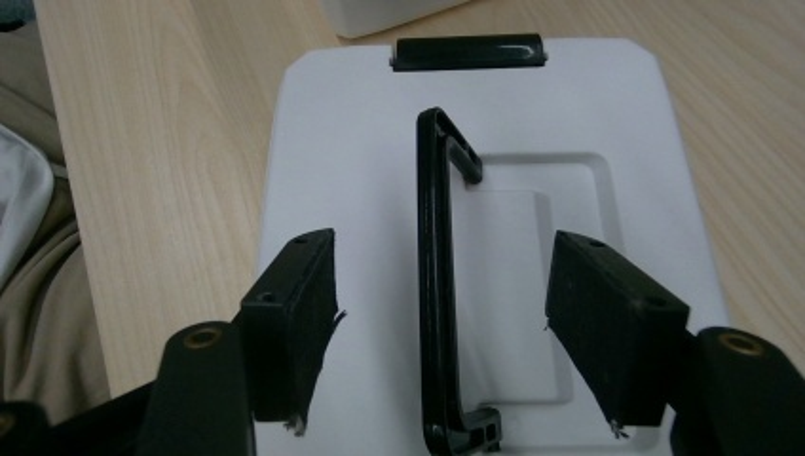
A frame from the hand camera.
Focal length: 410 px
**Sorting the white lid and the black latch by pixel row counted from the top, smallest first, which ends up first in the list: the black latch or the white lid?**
the black latch

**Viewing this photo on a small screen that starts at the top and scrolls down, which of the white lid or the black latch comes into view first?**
the black latch

